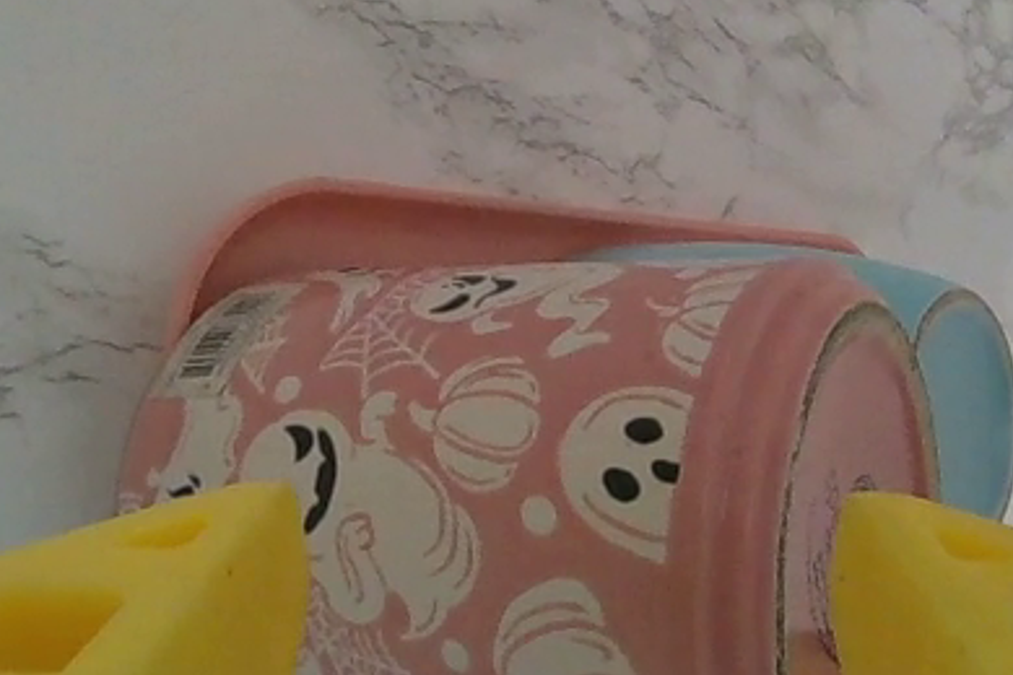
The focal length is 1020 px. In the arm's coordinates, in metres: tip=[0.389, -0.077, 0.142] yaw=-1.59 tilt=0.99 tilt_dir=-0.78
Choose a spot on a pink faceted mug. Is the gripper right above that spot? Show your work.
Pink faceted mug: at (570, 473)
Spot straight below the gripper: (65, 447)
Offset right in the image ≈ 0.021 m
Offset up in the image ≈ 0.003 m
Image right, in the arm's axes = (cos(yaw), sin(yaw)) = (cos(-1.59), sin(-1.59)) = (-0.019, -1.000)
Image up, in the arm's axes = (-sin(yaw), cos(yaw)) = (1.000, -0.019)
Move = offset right × image right + offset up × image up = 0.021 × (-0.019, -1.000) + 0.003 × (1.000, -0.019) = (0.003, -0.021) m
New position = tip + move = (0.389, -0.077) + (0.003, -0.021) = (0.392, -0.098) m
Distance to move = √(0.003² + (-0.021)²) = 0.021 m
Lined up (within 0.02 m)? 0.021 ≥ 0.02, so no
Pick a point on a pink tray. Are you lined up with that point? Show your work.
Pink tray: at (310, 227)
Spot straight below the gripper: (65, 447)
Offset right in the image ≈ 0.045 m
Offset up in the image ≈ 0.046 m
Image right, in the arm's axes = (cos(yaw), sin(yaw)) = (cos(-1.59), sin(-1.59)) = (-0.019, -1.000)
Image up, in the arm's axes = (-sin(yaw), cos(yaw)) = (1.000, -0.019)
Move = offset right × image right + offset up × image up = 0.045 × (-0.019, -1.000) + 0.046 × (1.000, -0.019) = (0.045, -0.046) m
New position = tip + move = (0.389, -0.077) + (0.045, -0.046) = (0.434, -0.123) m
Distance to move = √(0.045² + (-0.046)²) = 0.064 m
Lined up (within 0.02 m)? 0.064 ≥ 0.02, so no
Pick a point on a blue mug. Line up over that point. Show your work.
Blue mug: at (957, 333)
Spot straight below the gripper: (65, 447)
Offset right in the image ≈ 0.138 m
Offset up in the image ≈ 0.024 m
Image right, in the arm's axes = (cos(yaw), sin(yaw)) = (cos(-1.59), sin(-1.59)) = (-0.019, -1.000)
Image up, in the arm's axes = (-sin(yaw), cos(yaw)) = (1.000, -0.019)
Move = offset right × image right + offset up × image up = 0.138 × (-0.019, -1.000) + 0.024 × (1.000, -0.019) = (0.021, -0.138) m
New position = tip + move = (0.389, -0.077) + (0.021, -0.138) = (0.410, -0.215) m
Distance to move = √(0.021² + (-0.138)²) = 0.140 m
Lined up to begin with (within 0.02 m)? 0.140 ≥ 0.02, so no
